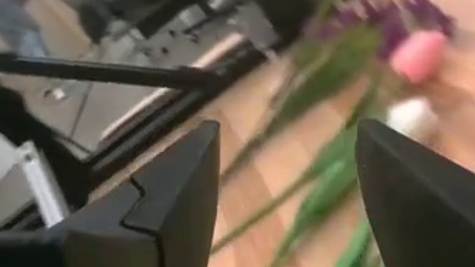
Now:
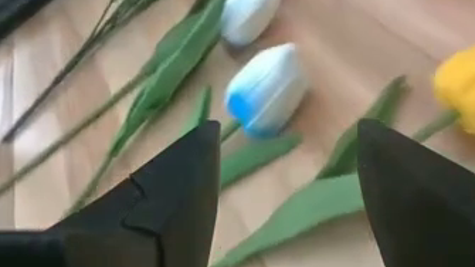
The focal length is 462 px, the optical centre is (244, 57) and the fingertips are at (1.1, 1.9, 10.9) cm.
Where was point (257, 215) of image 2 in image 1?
out of view
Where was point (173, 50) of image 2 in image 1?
[334, 160]
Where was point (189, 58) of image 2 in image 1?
[351, 170]
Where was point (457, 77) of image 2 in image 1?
out of view
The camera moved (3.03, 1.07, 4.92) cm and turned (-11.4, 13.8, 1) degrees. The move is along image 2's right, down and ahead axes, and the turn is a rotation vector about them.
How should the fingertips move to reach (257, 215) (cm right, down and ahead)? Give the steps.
In image 1: out of view, so can't triangulate
Estimated depth ≈ 21.3 cm
Right of the camera = (x - centre x) * depth / focal length = (257 - 244) * 21.3 / 462 = 0.6 cm
Down from the camera = (y - centre y) * depth / focal length = (215 - 57) * 21.3 / 462 = 7.3 cm
Offset = (right, down, depth) - fingertips = (0.6, 7.3, 21.3) - (1.1, 1.9, 10.9) = (-0.5, 5.4, 10.4) cm
Between the fingers? no
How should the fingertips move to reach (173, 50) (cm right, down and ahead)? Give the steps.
In image 1: (334, 160)
Lens distortion: small
Corrected for the turn = (334, 160) rotated by (11.4, -13.8, -1) degrees = (221, 64)
Parallax in x = 221 - 173 = 48 px
Pixels from centre = 221 - 244 = -23 px
Depth = (focal length * move right - pixels from centre * move ahead) / parallax = (462 * 3.03 - (-23) * 4.92) / 48 = (1399.86 - (-113.16)) / 48 = 1513.02 / 48 = 31.5 cm
Right of the camera = (x - centre x) * depth / focal length = (173 - 244) * 31.5 / 462 = -4.8 cm
Down from the camera = (y - centre y) * depth / focal length = (50 - 57) * 31.5 / 462 = -0.5 cm
Offset = (right, down, depth) - fingertips = (-4.8, -0.5, 31.5) - (1.1, 1.9, 10.9) = (-5.9, -2.4, 20.6) cm
Between the fingers? no
